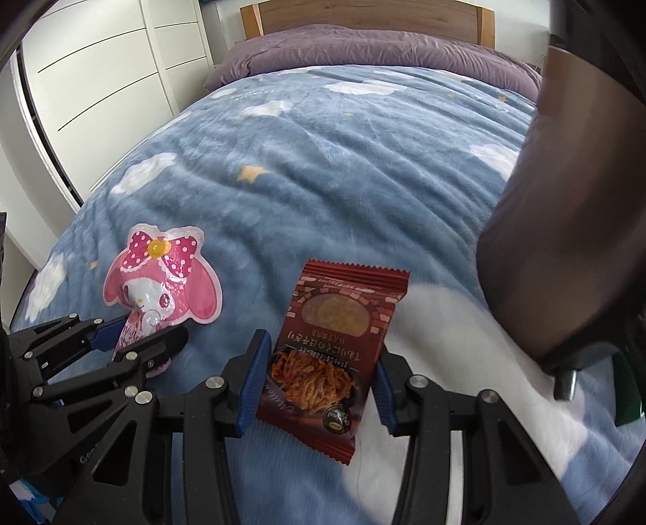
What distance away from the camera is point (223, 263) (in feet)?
0.55

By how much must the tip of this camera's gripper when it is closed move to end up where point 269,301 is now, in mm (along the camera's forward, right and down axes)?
(17, -28, -18)

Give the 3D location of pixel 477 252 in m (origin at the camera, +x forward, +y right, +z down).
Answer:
(0.155, 0.120, -0.013)

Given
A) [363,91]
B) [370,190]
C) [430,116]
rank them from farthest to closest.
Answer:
[363,91] → [430,116] → [370,190]

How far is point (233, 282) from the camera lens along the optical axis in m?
0.16

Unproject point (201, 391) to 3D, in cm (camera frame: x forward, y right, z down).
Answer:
(7.0, -3.8, 4.0)

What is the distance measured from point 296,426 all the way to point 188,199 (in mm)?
228

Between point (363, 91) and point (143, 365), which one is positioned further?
point (363, 91)

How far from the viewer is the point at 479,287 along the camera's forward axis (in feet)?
0.45

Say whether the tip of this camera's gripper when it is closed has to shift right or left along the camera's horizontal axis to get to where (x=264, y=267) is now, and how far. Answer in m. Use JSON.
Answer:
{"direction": "left", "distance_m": 0.034}

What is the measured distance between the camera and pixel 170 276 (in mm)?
140

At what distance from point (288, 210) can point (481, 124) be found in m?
0.35

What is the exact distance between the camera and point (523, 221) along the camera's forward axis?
0.10 metres

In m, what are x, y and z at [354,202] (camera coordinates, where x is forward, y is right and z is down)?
(0.183, 0.030, -0.052)

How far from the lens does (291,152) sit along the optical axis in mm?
245

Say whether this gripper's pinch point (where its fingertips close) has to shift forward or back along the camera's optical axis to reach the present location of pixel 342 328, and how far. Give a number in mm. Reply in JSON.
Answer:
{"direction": "back", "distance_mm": 26}

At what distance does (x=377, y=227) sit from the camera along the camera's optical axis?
167mm

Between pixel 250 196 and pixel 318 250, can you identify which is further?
pixel 250 196

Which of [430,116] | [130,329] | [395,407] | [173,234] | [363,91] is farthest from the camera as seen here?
[363,91]

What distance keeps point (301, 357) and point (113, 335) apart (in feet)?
0.42

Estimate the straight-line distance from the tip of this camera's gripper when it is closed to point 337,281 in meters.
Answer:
0.04

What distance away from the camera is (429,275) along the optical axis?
141 millimetres

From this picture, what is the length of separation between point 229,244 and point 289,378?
11.3cm

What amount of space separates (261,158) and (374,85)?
1.301 ft

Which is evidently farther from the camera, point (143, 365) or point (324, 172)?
point (324, 172)

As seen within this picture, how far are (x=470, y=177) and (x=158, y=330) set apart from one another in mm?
287

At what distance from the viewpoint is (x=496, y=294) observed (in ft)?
0.42
